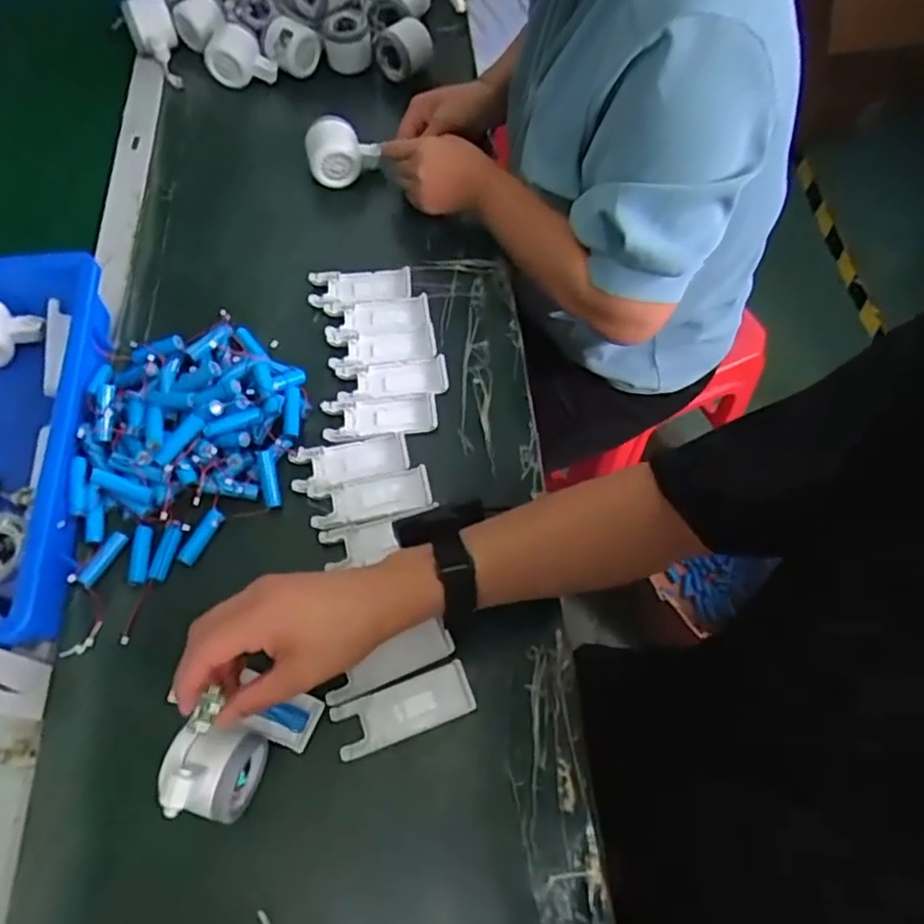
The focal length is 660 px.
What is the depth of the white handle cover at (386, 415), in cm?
62.8
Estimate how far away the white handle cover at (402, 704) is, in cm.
49.9
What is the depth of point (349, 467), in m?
0.603
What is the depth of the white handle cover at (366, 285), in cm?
69.9
